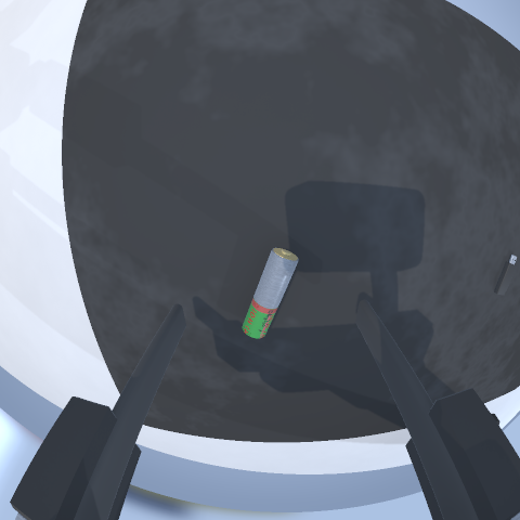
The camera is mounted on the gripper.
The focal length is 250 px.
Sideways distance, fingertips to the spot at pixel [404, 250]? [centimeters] 7.8 centimeters right
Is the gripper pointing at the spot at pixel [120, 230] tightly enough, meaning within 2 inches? No
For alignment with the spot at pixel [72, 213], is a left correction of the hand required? Yes
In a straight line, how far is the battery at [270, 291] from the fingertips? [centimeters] Around 1.3 centimeters
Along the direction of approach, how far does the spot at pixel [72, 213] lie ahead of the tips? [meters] Around 0.016 meters
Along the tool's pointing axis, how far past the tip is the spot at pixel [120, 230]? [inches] Around 0.6 inches
